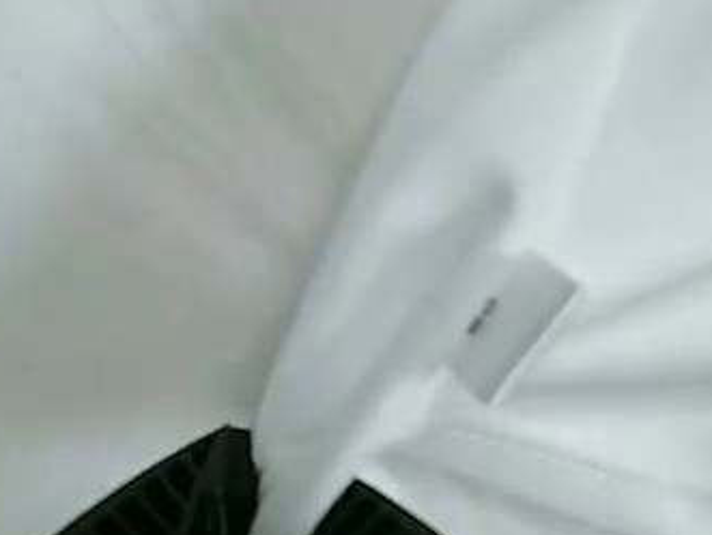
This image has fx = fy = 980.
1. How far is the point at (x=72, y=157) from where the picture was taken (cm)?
16.5 centimetres
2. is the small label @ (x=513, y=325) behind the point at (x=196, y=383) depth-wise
no
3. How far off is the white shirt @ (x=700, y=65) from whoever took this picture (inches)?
6.3 inches
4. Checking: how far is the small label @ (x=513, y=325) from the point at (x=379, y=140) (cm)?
3.6 centimetres
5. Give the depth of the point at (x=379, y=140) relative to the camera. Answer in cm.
16.0 centimetres
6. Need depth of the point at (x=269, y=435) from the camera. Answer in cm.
14.5 centimetres
